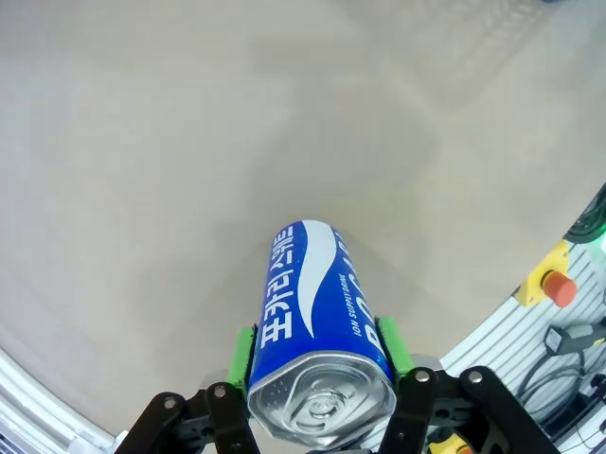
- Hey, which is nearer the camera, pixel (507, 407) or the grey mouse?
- grey mouse not found
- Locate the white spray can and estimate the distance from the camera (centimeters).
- no white spray can in this image
- Is there a can in this image? Reply YES or NO.
- YES
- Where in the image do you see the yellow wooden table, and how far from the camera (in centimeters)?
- can't see any yellow wooden table
